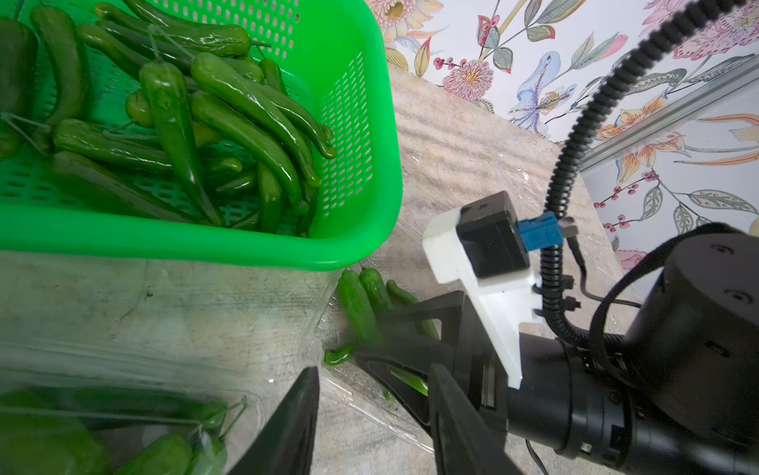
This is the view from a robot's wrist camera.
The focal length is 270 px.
between the container at x=101, y=396 and the bright green perforated plastic basket at x=328, y=50, the one farther from the fingertips is the bright green perforated plastic basket.
toward the pepper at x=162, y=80, the camera-relative depth direction for the bright green perforated plastic basket at x=328, y=50: closer
Relative to the pepper, the gripper is on the right.
Sliding the container at x=101, y=396 over to the pepper would move it in the image in this vertical direction: up.
